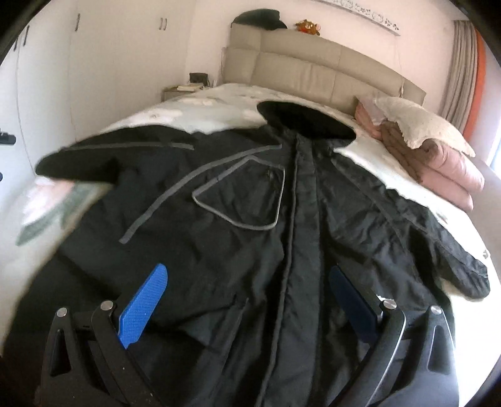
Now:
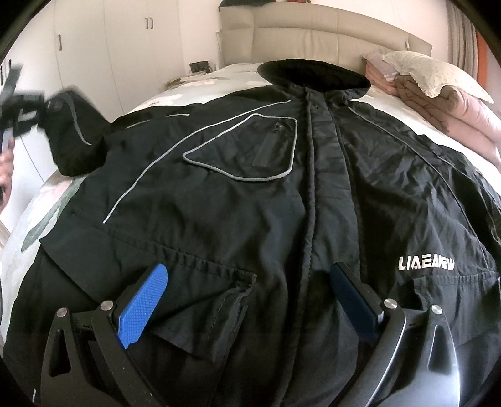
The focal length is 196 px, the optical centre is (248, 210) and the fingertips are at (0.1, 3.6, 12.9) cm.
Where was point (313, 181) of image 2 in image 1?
[292, 234]
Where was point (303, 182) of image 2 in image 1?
[284, 233]
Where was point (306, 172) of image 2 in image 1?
[287, 225]
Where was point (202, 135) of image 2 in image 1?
[206, 174]
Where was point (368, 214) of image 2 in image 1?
[328, 261]
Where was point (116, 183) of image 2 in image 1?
[132, 208]
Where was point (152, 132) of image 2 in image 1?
[163, 163]
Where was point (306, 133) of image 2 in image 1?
[290, 187]
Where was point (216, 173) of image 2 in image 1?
[219, 217]
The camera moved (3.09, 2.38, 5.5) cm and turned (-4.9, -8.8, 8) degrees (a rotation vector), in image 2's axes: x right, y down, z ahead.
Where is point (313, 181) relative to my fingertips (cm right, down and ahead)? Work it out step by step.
Same point in image 1: (292, 234)
Lens distortion: too large to triangulate
Depth by eye ≈ 16.0 cm
Right of the camera ≈ 5.5 cm
Down from the camera ≈ -2.5 cm
Offset = (right, down, depth) − fingertips = (5.5, -2.5, 16.0) − (0.1, 3.6, 12.9) = (5.4, -6.1, 3.1) cm
Between the fingers? no
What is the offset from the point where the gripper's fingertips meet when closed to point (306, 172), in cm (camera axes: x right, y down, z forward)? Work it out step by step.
Same point in image 1: (287, 225)
Lens distortion: small
With the camera's turn undone = (287, 225) rotated by (4.9, 8.8, -8) degrees = (320, 201)
Parallax in y = 201 − 172 = 29 px
Pixels from centre = 201 − 210 = -9 px
Depth = (focal length × move down − pixels from centre × move ahead) ÷ parallax = (196 × 2.38 − (-9) × 5.5) ÷ 29 = (466.48 − (-49.5)) ÷ 29 = 515.98 ÷ 29 = 17.8 cm
Right of the camera ≈ 5.5 cm
Down from the camera ≈ -3.7 cm
Offset = (right, down, depth) − fingertips = (5.5, -3.7, 17.8) − (0.1, 3.6, 12.9) = (5.4, -7.3, 4.9) cm
Between the fingers? no
